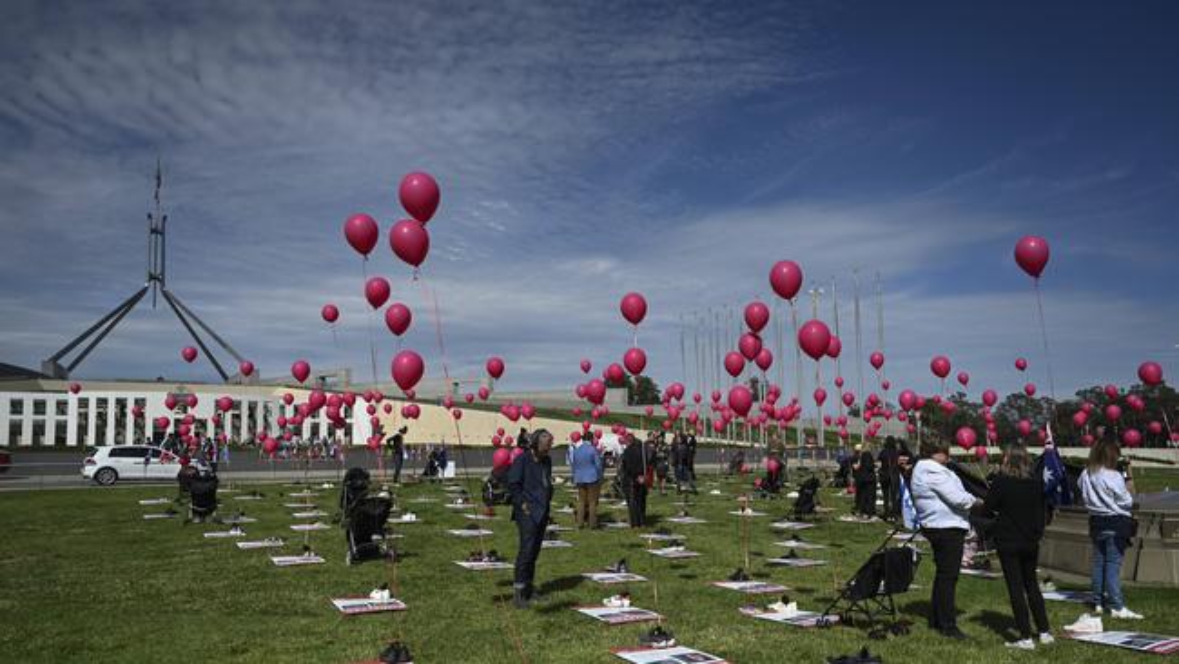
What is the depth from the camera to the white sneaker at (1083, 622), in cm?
741.6
